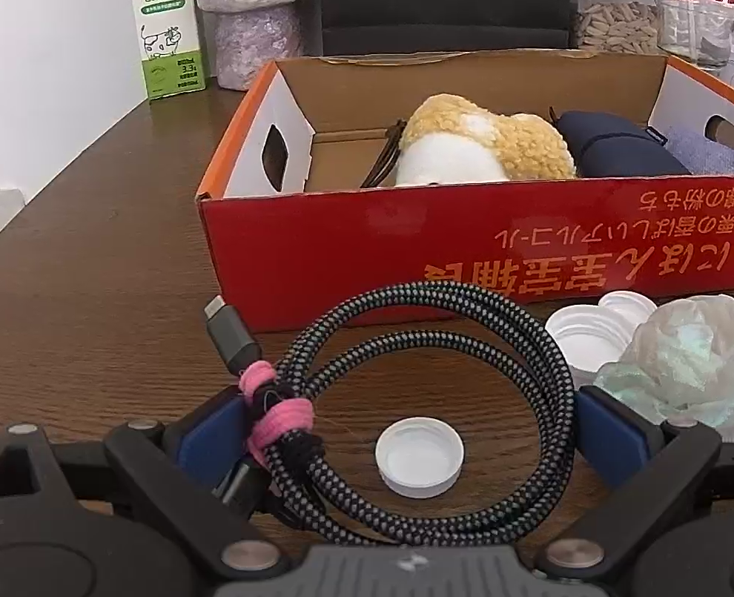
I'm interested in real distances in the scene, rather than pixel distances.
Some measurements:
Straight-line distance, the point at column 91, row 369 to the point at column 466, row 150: 21.4 cm.
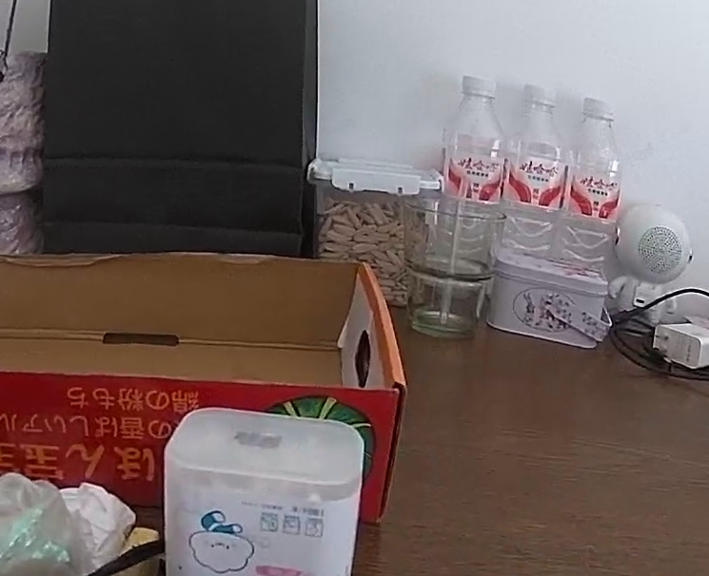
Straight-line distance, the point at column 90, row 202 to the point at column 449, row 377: 37.7 cm.
